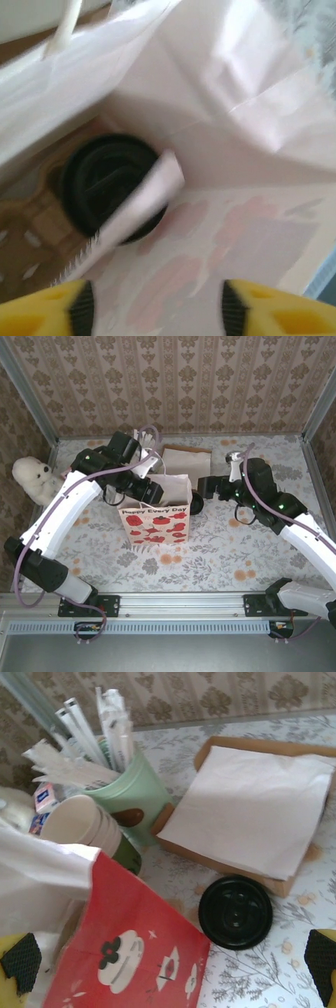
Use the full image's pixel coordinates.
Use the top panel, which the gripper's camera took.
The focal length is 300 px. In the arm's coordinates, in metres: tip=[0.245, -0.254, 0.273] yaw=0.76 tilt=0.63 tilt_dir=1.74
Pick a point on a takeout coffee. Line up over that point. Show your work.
Takeout coffee: at (100, 180)
Spot straight below the gripper: (74, 232)
Gap right in the image ≈ 0.010 m
Gap up in the image ≈ 0.046 m
Image right, in the arm's axes = (cos(yaw), sin(yaw)) = (cos(0.76), sin(0.76)) = (0.725, 0.689)
Image up, in the arm's axes = (-sin(yaw), cos(yaw)) = (-0.689, 0.725)
Move = gap right × image right + gap up × image up = 0.010 × (0.725, 0.689) + 0.046 × (-0.689, 0.725) = (-0.024, 0.040) m
Target = tip + move = (0.245, -0.254) + (-0.024, 0.040) = (0.221, -0.214) m
Distance to move = √((-0.024)² + 0.040²) = 0.047 m
Lined up to begin with (within 0.02 m)? 0.047 ≥ 0.02, so no
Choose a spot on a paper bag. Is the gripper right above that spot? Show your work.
Paper bag: at (249, 99)
Spot straight below the gripper: (74, 232)
Gap right in the image ≈ 0.059 m
Gap up in the image ≈ 0.076 m
Image right, in the arm's axes = (cos(yaw), sin(yaw)) = (cos(0.76), sin(0.76)) = (0.725, 0.689)
Image up, in the arm's axes = (-sin(yaw), cos(yaw)) = (-0.689, 0.725)
Move = gap right × image right + gap up × image up = 0.059 × (0.725, 0.689) + 0.076 × (-0.689, 0.725) = (-0.010, 0.096) m
Target = tip + move = (0.245, -0.254) + (-0.010, 0.096) = (0.235, -0.158) m
Distance to move = √((-0.010)² + 0.096²) = 0.097 m
Lined up (within 0.02 m)? 0.097 ≥ 0.02, so no
